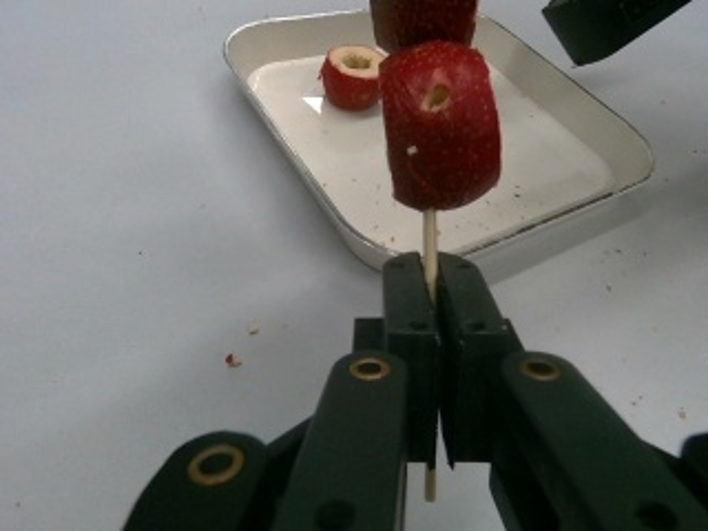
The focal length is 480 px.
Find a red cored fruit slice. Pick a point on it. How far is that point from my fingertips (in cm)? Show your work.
Where the fingertips would meet: pixel (417, 297), depth ≈ 11.4 cm
Red cored fruit slice: pixel (439, 105), depth ≈ 7.8 cm
Forward = object depth - fingertip depth = 7.8 - 11.4 = -3.6 cm
Right of the fingertips ≈ 0.1 cm
Down from the fingertips ≈ -3.4 cm
Total distance = sqrt(forward^2 + right^2 + down^2) = sqrt((-3.6)^2 + 0.1^2 + (-3.4)^2) = 5.0 cm
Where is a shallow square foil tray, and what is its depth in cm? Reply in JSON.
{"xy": [576, 153], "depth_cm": 22.2}
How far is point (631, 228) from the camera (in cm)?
20.0
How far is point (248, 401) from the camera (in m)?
0.13
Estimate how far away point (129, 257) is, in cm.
14.9
